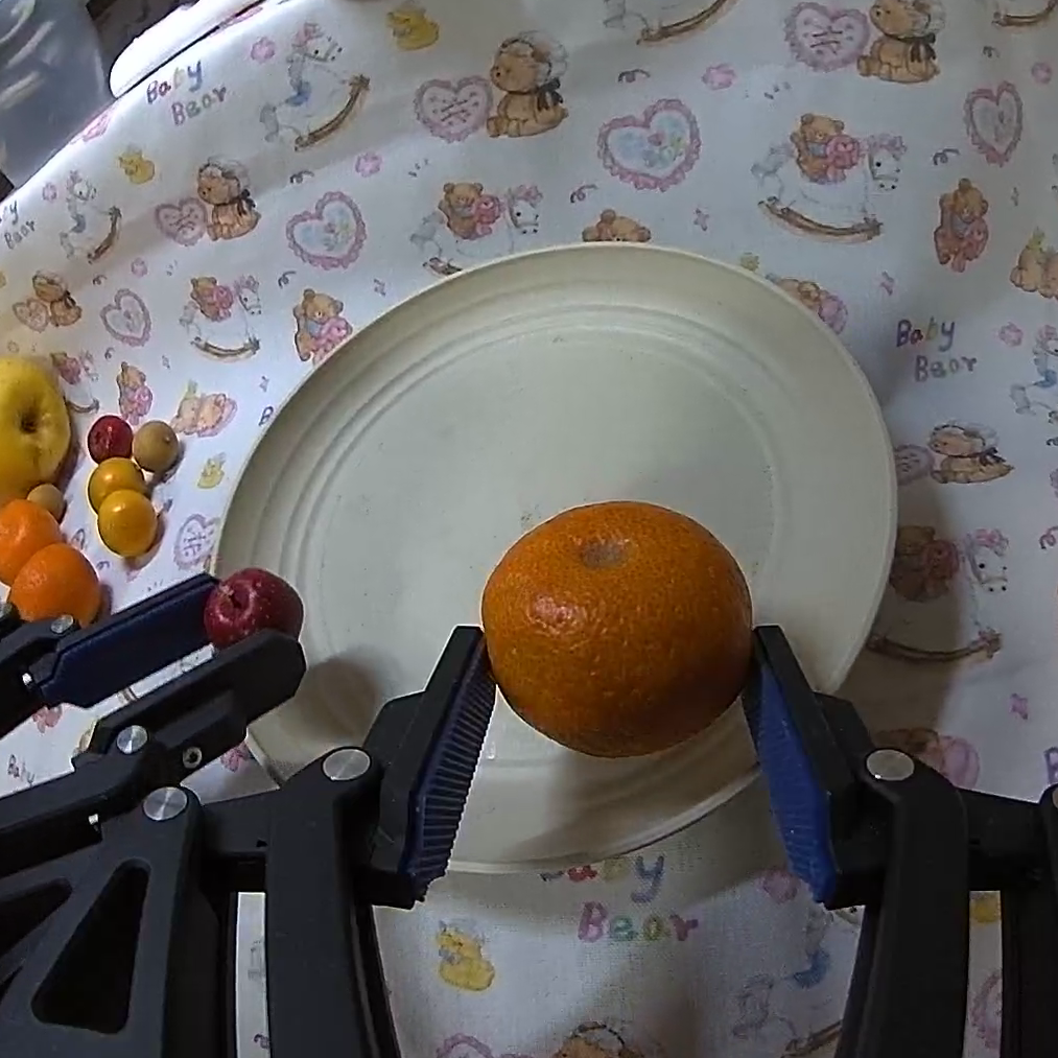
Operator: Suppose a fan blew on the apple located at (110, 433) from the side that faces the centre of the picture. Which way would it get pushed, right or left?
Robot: Left.
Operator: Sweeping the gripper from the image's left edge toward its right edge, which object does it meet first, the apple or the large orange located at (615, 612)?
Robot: The apple.
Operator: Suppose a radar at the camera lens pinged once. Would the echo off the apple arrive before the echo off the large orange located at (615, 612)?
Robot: No.
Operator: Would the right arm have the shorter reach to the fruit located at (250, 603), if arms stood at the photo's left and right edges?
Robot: No.
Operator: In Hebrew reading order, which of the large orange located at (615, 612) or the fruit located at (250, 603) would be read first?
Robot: The large orange.
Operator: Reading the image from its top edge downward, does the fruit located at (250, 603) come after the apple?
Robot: Yes.
